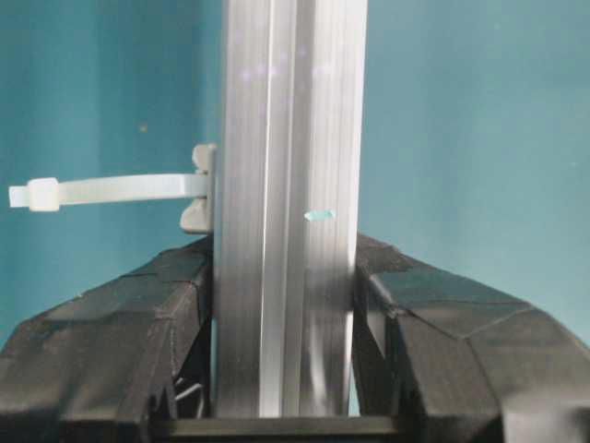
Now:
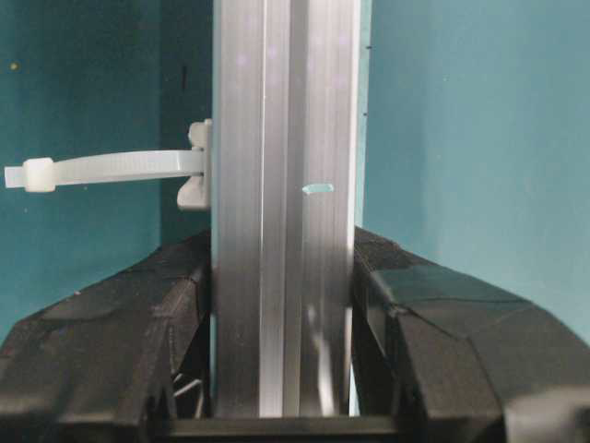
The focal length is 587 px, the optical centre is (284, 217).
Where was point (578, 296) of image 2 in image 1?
[465, 248]
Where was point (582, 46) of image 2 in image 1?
[461, 112]
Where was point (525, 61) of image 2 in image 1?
[431, 120]
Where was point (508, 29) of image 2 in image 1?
[421, 104]
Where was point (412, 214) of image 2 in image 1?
[372, 203]
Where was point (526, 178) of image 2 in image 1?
[434, 183]
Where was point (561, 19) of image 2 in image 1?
[450, 98]
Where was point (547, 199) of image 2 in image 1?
[446, 194]
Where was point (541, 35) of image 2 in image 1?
[439, 107]
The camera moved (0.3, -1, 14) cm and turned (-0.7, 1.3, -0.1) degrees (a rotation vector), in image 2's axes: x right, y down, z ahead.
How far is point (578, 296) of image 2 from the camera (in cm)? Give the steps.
Match in image 1: (465, 248)
Lens distortion: small
With the camera's turn undone = (465, 248) rotated by (0.7, -1.3, 0.1) degrees = (450, 241)
Shift in x = 450 − 578 = -128 px
Pixels from centre = 450 − 284 = 166 px
Depth = (focal length × move right − pixels from centre × move ahead) / shift = (587 × 0.3 − 166 × 14) / (-128) = (176.1 − 2324) / (-128) = -2147.9 / (-128) = 16.8 cm
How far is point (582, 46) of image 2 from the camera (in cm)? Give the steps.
Match in image 1: (461, 112)
Lens distortion: small
With the camera's turn undone = (461, 112) rotated by (0.7, -1.3, 0.1) degrees = (447, 106)
Shift in x = 447 − 582 = -135 px
Pixels from centre = 447 − 284 = 163 px
Depth = (focal length × move right − pixels from centre × move ahead) / shift = (587 × 0.3 − 163 × 14) / (-135) = (176.1 − 2282) / (-135) = -2105.9 / (-135) = 15.6 cm
